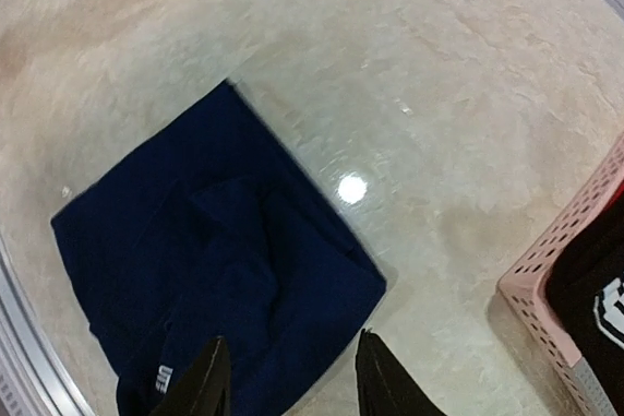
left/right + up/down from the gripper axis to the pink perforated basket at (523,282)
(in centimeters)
15.4 cm right, 7.0 cm down.
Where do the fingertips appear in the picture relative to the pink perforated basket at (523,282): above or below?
Below.
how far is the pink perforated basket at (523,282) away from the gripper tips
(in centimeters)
19.1 cm.
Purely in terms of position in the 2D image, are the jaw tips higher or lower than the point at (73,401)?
Higher.
